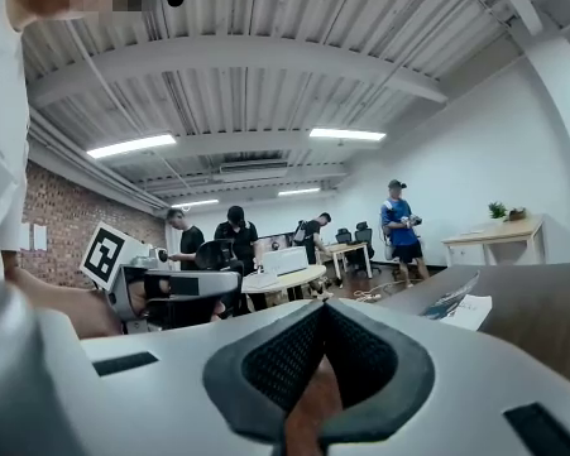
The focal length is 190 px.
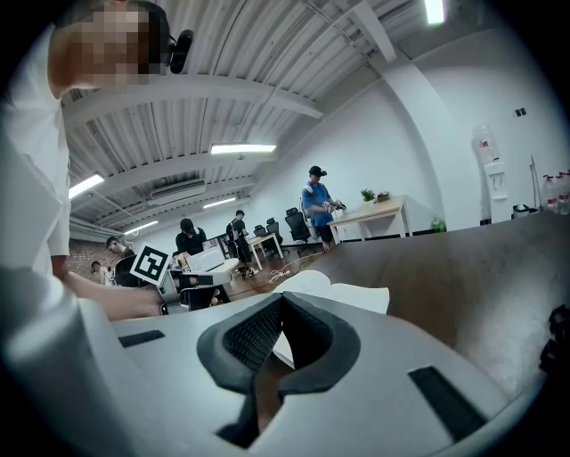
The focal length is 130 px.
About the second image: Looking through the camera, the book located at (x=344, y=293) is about 34 cm away.
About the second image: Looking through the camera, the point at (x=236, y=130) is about 225 cm away.
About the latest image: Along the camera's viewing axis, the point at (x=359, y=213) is 173 cm out.
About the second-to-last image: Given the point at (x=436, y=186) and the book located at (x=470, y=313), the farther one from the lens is the point at (x=436, y=186).
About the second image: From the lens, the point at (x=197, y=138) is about 196 cm away.
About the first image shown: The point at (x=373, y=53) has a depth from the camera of 149 cm.
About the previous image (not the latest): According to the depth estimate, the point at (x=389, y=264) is 406 cm from the camera.
